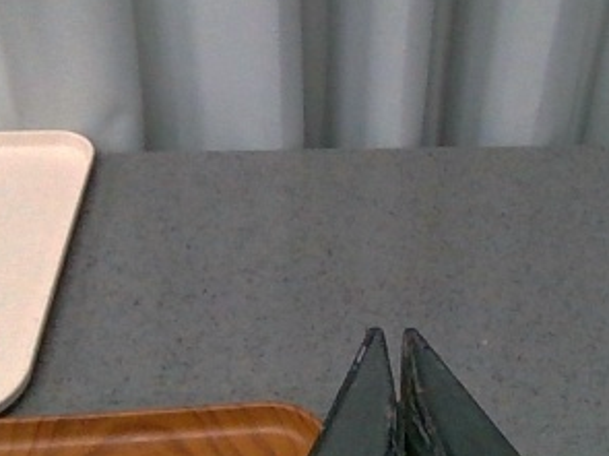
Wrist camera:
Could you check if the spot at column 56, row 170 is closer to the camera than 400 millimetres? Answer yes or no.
No.
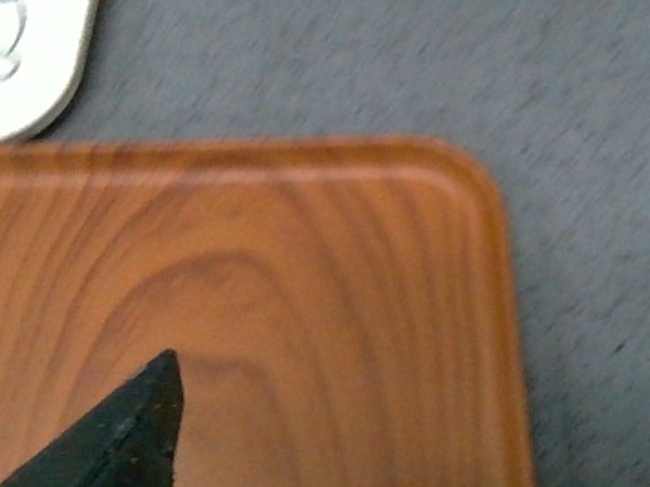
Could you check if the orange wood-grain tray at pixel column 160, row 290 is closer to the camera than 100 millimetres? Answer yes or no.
No.
